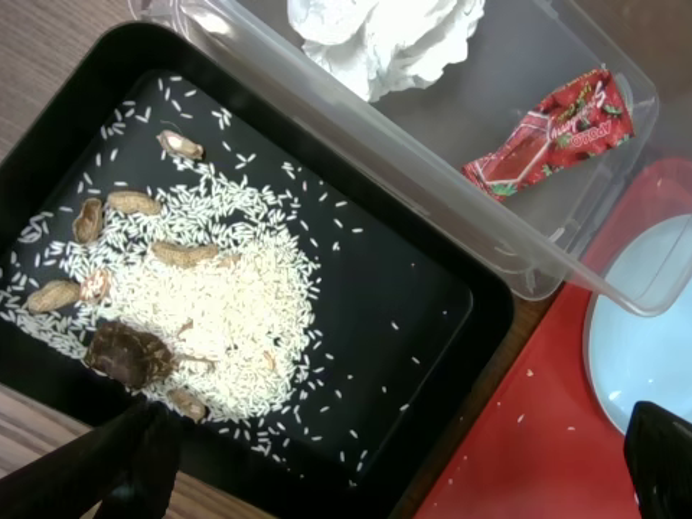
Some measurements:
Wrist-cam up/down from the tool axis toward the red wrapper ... Up
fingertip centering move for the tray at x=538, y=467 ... Right: 10.3 centimetres and down: 22.4 centimetres
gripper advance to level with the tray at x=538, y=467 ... 17.8 centimetres
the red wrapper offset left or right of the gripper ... Right: 12.0 centimetres
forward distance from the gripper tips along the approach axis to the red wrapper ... 25.7 centimetres
